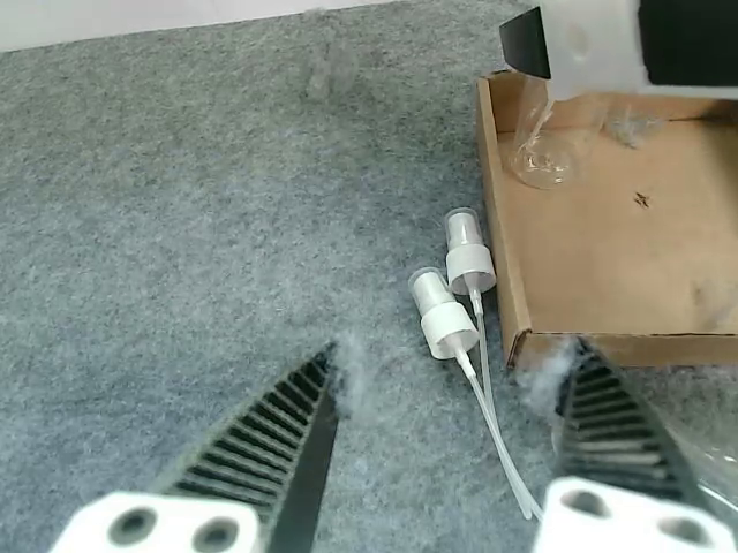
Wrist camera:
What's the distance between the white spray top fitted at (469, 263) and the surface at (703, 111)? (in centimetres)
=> Looks like 17.2 centimetres.
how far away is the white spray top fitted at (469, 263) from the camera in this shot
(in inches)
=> 9.7 inches or so.
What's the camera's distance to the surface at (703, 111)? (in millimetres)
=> Roughly 293 millimetres.
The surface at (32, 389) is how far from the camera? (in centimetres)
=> Looks like 25.5 centimetres.
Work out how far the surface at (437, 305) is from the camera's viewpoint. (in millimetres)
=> 237 millimetres or so.
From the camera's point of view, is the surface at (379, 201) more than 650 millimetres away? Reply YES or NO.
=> NO
